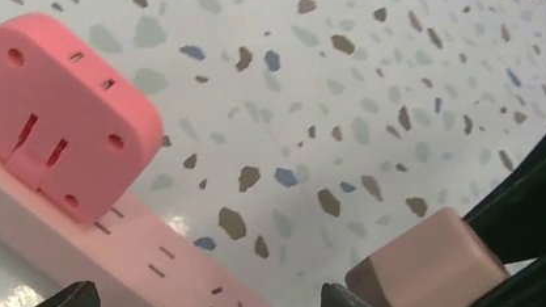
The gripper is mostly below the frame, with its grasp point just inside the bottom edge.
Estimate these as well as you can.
| sideways offset of the salmon-pink plug block at pixel column 427, row 276 from fingertips | Right 69 mm |
| the pink plug adapter at pixel column 46, row 138 left-right relation to gripper | Left |
| TCP to the salmon-pink plug block at pixel column 427, row 276 along tool axis | 10 mm |
| jaw tips to the pink plug adapter at pixel column 46, row 138 forward along the tool axis | 53 mm |
